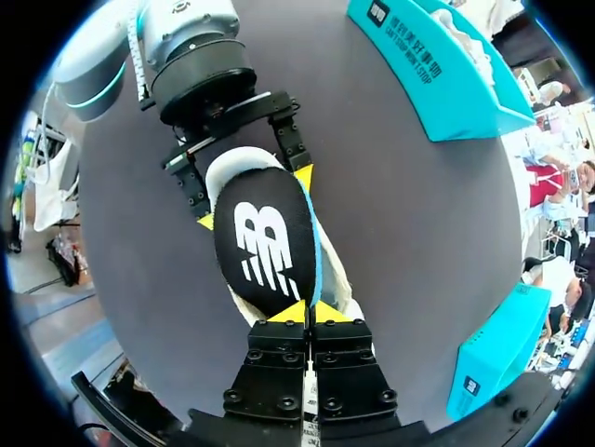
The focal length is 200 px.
Measured from the camera, the surface at x=240, y=132 is twenty-one centimetres away.
In camera coordinates, the surface at x=169, y=134 has a depth of twenty centimetres.
Going straight from the insole located at x=269, y=242 to the surface at x=410, y=195 covers twenty-one centimetres.
The insole located at x=269, y=242 sits twelve centimetres from the camera.
The 3D distance between the surface at x=240, y=132 and the surface at x=350, y=130 comes to fourteen centimetres.
Looking at the surface at x=233, y=77 and the surface at x=207, y=232, the one further back is the surface at x=207, y=232.
The camera sees the surface at x=410, y=195 at a depth of twenty-four centimetres.
